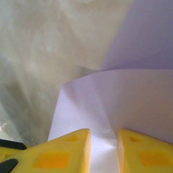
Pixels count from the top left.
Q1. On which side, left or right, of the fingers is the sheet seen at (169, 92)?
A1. right

